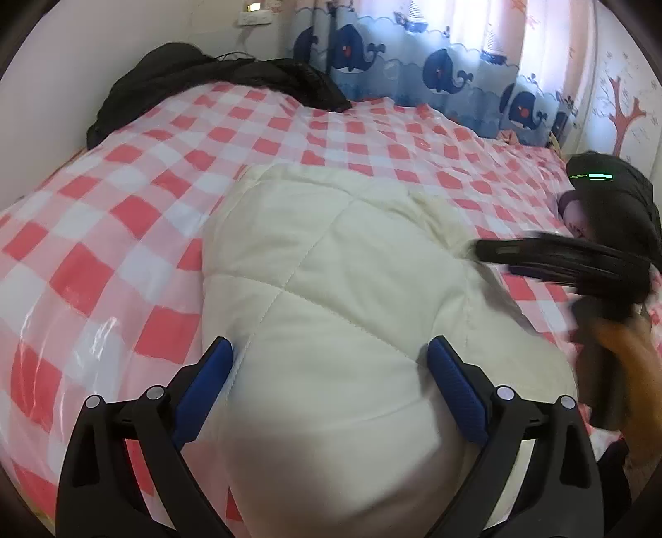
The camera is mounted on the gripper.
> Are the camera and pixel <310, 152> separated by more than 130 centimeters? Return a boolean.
False
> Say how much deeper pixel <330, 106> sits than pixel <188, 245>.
47.0 centimeters behind.
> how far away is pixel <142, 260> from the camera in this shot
Somewhere near 22.4 centimeters.
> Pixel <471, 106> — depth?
Somewhere near 89.0 centimeters.
